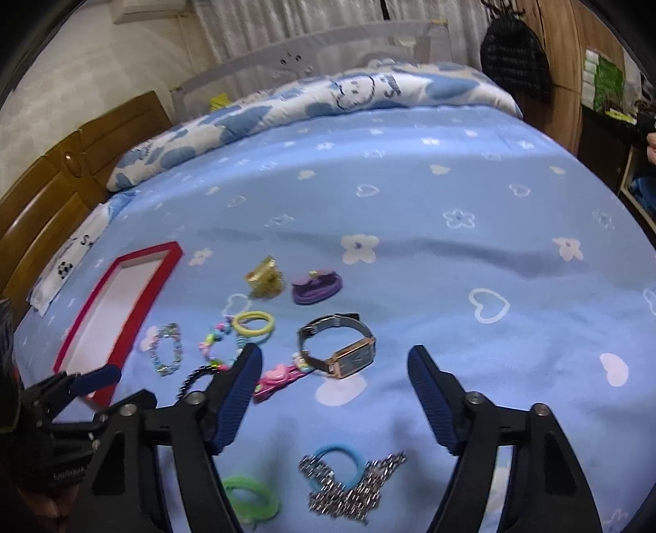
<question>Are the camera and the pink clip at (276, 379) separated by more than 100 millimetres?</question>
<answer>Yes</answer>
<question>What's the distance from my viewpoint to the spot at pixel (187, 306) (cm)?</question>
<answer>It's 28.1 centimetres away.</answer>
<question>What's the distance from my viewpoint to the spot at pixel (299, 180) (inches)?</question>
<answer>It's roughly 17.4 inches from the lens.</answer>
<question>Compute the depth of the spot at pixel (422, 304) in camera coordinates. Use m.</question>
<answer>Around 0.209 metres.</answer>
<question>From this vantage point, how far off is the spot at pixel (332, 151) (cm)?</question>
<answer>Its depth is about 51.2 centimetres.</answer>
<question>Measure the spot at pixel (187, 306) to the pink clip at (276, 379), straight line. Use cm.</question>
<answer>That's roughly 17.9 centimetres.</answer>
